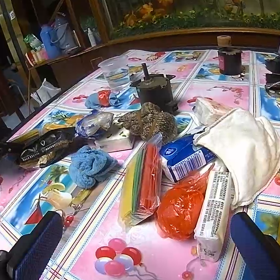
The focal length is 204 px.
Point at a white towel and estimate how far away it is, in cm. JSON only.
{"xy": [245, 150], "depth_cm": 17.7}
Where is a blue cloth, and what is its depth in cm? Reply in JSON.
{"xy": [91, 167], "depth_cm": 24.0}
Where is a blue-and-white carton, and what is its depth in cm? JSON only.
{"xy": [183, 157], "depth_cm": 19.8}
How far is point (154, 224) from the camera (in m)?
0.194
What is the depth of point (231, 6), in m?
0.991
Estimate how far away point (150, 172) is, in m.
0.197
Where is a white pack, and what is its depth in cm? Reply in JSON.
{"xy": [214, 213], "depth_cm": 13.5}
